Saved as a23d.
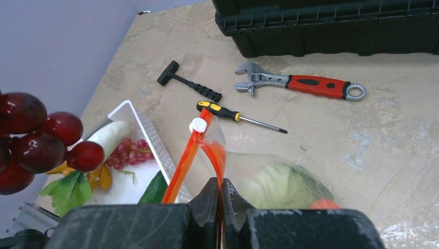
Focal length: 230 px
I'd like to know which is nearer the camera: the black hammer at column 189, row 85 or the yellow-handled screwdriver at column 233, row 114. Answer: The yellow-handled screwdriver
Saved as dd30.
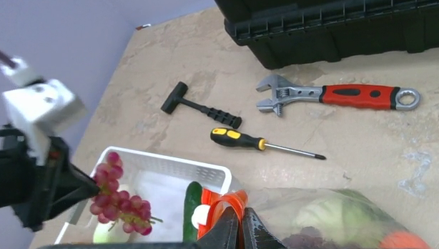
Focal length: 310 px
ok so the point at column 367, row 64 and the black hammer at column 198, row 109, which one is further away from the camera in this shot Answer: The black hammer at column 198, row 109
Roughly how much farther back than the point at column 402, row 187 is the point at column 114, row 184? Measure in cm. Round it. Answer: 7 centimeters
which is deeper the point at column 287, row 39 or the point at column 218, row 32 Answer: The point at column 218, row 32
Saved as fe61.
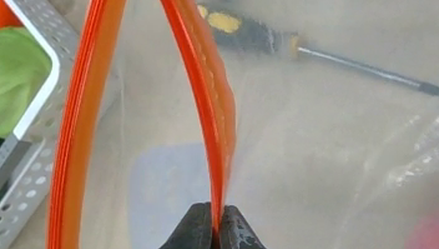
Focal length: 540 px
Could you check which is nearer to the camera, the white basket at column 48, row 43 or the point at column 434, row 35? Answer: The point at column 434, row 35
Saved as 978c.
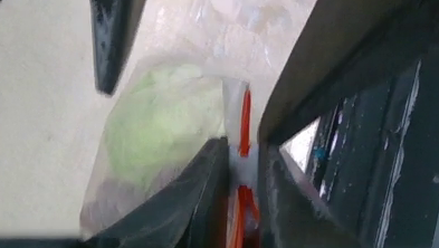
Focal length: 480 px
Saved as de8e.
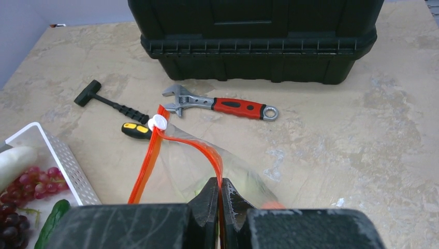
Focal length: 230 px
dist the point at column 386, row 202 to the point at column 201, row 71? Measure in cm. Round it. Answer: 41 centimeters
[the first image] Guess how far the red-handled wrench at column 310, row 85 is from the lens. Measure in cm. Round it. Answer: 41 centimeters
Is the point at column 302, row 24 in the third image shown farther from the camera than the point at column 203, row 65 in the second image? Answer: No
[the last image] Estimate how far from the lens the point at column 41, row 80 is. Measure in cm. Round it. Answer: 62 centimeters
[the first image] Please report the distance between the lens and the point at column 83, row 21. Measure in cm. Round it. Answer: 71 centimeters
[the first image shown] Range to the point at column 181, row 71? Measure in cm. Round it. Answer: 60 centimeters
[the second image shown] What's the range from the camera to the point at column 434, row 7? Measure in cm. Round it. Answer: 33 centimeters
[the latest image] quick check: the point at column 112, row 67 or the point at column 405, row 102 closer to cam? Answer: The point at column 405, row 102
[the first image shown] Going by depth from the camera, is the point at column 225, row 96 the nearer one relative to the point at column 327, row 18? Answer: No
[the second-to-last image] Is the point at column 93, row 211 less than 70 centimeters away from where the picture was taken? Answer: Yes
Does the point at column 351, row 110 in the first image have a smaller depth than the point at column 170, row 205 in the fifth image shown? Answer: No
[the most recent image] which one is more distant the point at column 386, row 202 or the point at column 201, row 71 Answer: The point at column 201, row 71
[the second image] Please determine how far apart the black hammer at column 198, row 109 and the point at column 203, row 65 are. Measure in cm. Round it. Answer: 13 centimeters
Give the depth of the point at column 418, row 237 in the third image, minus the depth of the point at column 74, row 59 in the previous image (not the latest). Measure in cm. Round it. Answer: -8 centimeters
